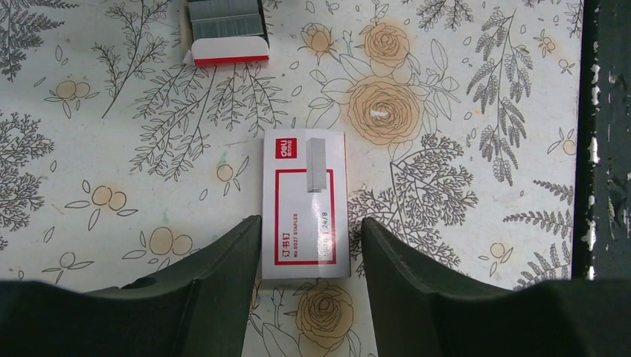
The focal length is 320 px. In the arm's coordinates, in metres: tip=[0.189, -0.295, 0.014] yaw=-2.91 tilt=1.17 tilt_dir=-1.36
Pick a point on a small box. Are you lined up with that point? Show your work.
Small box: pixel (305, 217)
Spot straight below the gripper: (312, 222)
Error right in the picture ~ -0.003 m
Error up in the picture ~ 0.001 m
Picture right, in the arm's axes = (cos(yaw), sin(yaw)) = (cos(-2.91), sin(-2.91)) = (-0.973, -0.230)
Picture up, in the arm's axes = (-sin(yaw), cos(yaw)) = (0.230, -0.973)
Move = error right * picture right + error up * picture up = -0.003 * (-0.973, -0.230) + 0.001 * (0.230, -0.973) = (0.003, 0.000) m
Goal = tip + move = (0.189, -0.295) + (0.003, 0.000) = (0.192, -0.295) m
Length of the move = sqrt(0.003**2 + 0.000**2) = 0.003 m
Lined up (within 0.02 m)? 0.003 < 0.02, so yes
